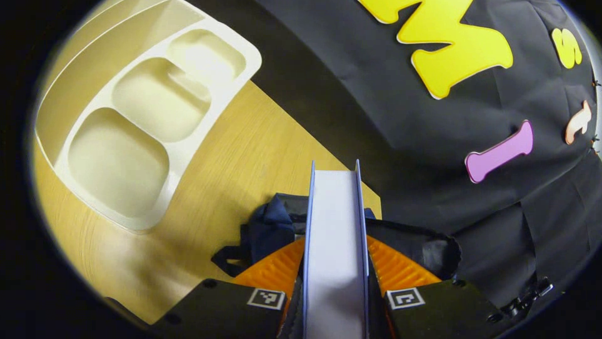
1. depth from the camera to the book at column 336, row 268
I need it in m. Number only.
0.100
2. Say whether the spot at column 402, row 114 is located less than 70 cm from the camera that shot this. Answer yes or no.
yes
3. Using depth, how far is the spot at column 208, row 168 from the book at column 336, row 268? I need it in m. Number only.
0.277
